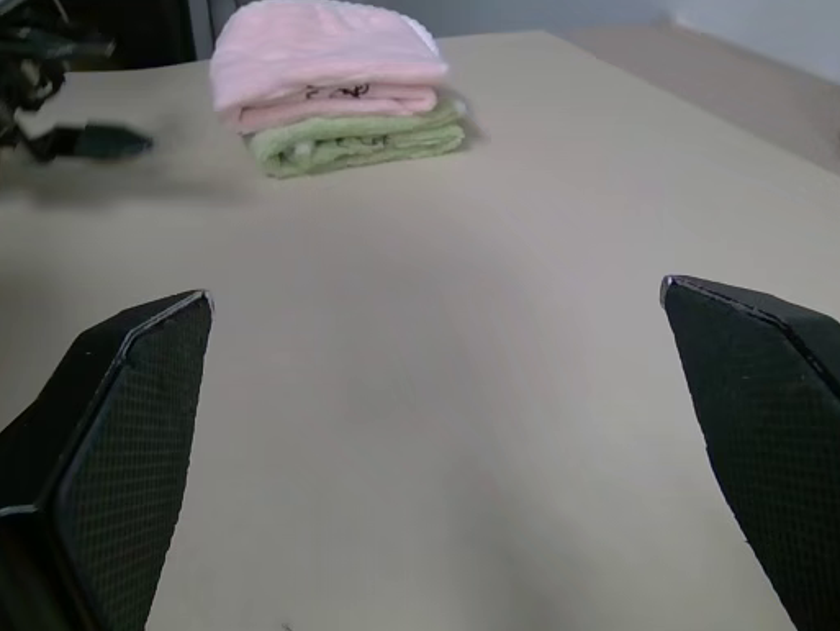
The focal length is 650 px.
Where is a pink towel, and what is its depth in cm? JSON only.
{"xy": [297, 59], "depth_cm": 46.1}
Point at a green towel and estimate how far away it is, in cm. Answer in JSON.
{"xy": [311, 146], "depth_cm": 46.8}
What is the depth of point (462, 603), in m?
0.211
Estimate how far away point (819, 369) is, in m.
0.068
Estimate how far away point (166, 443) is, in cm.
7.8
